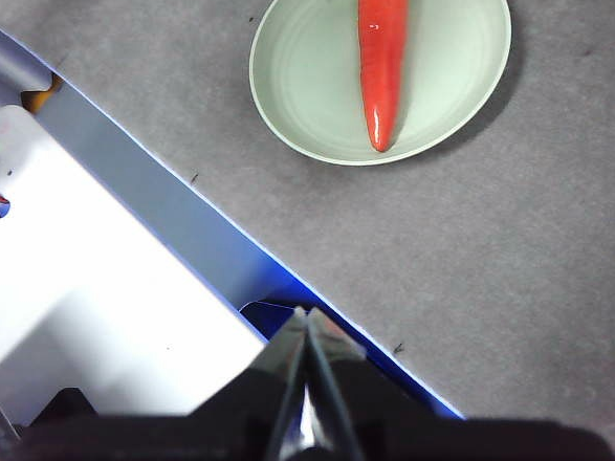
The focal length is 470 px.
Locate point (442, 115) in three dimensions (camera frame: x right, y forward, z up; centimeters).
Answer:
(10.0, 34.9, 8.5)

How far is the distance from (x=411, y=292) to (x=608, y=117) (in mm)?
178

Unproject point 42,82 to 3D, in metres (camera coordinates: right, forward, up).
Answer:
(-0.838, 1.505, 0.469)

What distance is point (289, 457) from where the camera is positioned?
81 mm

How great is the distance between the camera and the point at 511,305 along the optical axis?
0.31m

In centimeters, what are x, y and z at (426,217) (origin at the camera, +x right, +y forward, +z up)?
(8.5, 33.8, 0.9)

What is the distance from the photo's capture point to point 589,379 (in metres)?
0.28

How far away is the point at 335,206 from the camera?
1.181 ft

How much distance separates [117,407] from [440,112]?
33.1 cm

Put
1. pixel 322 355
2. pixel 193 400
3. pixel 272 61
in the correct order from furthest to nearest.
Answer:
pixel 272 61 > pixel 193 400 > pixel 322 355

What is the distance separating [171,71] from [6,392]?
0.31 metres

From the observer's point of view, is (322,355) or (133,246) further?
(133,246)

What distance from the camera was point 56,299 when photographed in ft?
1.33

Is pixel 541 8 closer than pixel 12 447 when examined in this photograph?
No

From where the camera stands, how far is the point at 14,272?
426mm

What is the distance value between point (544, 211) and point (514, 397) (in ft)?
0.40

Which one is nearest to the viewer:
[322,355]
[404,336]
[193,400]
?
[322,355]

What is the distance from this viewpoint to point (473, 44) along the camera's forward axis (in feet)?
1.18

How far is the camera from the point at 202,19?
45.0cm

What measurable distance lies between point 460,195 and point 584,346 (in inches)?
4.81

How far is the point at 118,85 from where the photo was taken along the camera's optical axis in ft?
1.49

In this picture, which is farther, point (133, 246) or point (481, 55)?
point (133, 246)

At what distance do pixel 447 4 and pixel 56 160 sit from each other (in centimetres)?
37.4
